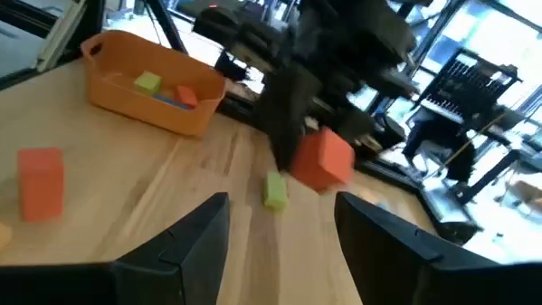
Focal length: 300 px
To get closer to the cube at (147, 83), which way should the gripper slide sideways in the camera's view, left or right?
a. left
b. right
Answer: a
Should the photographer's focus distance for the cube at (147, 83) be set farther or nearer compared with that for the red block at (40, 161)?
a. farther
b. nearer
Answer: a
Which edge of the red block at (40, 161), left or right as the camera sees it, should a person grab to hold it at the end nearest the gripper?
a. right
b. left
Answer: a
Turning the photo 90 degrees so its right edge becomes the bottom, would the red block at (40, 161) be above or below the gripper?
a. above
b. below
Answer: a
